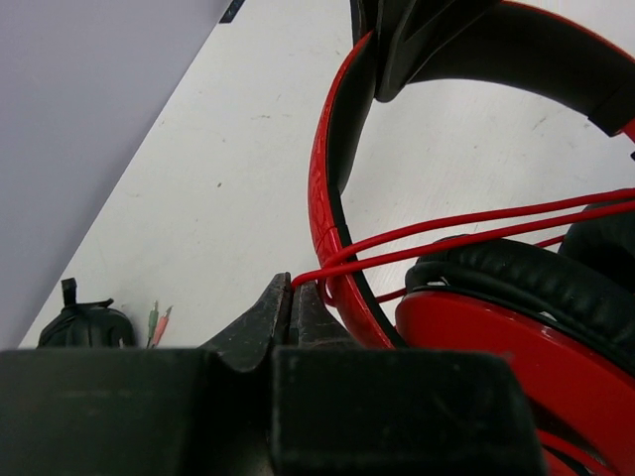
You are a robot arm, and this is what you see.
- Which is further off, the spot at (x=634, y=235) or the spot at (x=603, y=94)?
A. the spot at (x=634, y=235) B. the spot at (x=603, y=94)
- B
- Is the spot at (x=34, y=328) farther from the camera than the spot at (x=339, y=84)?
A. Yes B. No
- A
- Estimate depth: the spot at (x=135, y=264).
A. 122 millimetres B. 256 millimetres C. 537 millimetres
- C
